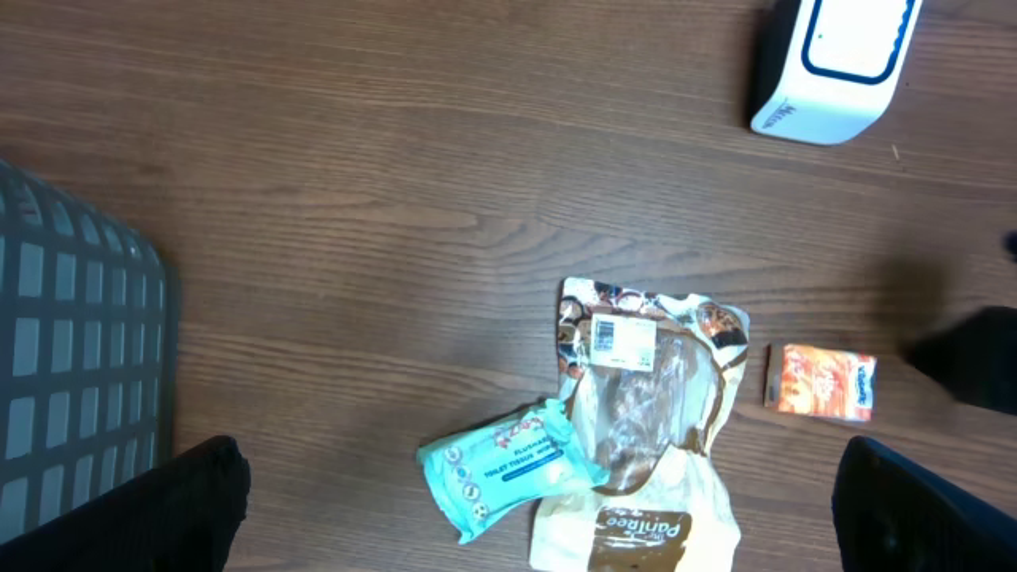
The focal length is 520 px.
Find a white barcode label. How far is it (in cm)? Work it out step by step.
Location: (623, 348)
Opposite edges: (592, 337), (654, 347)
Size in pixels = √((654 − 592)² + (347 − 337)²) = 63 px
Actual size ≈ 4.7 cm
Distance = focal length × actual size / size in pixels = 520 × 4.7 / 63 = 38.8 cm
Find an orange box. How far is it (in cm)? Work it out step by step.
Location: (820, 386)
Opposite edges: (817, 414), (825, 350)
Size in pixels = √((825 − 817)² + (414 − 350)²) = 64 px
Actual size ≈ 5.1 cm
Distance = focal length × actual size / size in pixels = 520 × 5.1 / 64 = 41.4 cm
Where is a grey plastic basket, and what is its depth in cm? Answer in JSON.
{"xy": [89, 288], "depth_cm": 28.4}
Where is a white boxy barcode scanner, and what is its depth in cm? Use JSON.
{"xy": [835, 42], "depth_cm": 38.1}
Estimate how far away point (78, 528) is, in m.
0.062
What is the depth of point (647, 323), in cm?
40.4
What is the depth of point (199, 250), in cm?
40.5
